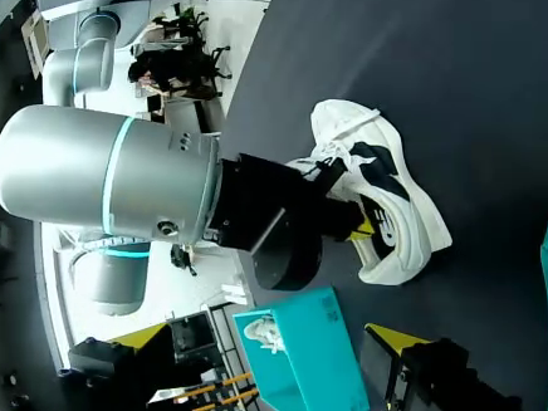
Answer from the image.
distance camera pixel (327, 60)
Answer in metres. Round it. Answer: 0.42 m
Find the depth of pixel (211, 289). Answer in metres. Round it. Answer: 3.15 m
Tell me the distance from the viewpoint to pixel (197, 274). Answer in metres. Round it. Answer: 3.17 m
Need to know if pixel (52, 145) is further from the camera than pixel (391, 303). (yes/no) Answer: no
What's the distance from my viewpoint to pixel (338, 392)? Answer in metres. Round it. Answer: 0.42 m
